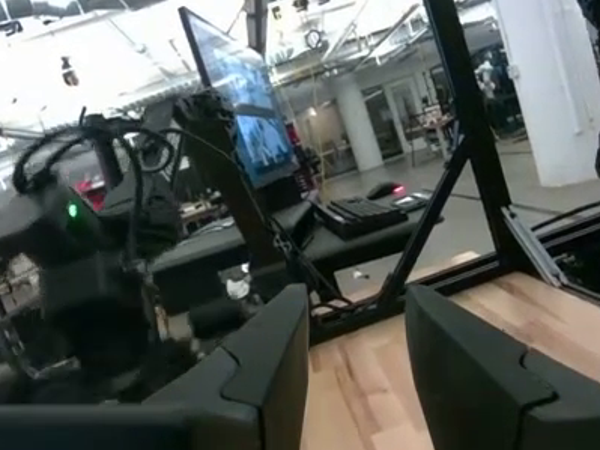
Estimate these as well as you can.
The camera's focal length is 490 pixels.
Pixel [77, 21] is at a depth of 4.57 m.
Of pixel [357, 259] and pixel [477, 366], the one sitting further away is pixel [357, 259].
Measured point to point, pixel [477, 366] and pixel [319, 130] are 5.16 m apart.
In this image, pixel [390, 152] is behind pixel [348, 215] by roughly 3.84 m.
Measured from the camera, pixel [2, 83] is 4.59 m away.
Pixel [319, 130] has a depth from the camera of 5.12 m.
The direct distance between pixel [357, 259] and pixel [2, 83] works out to 4.76 m.
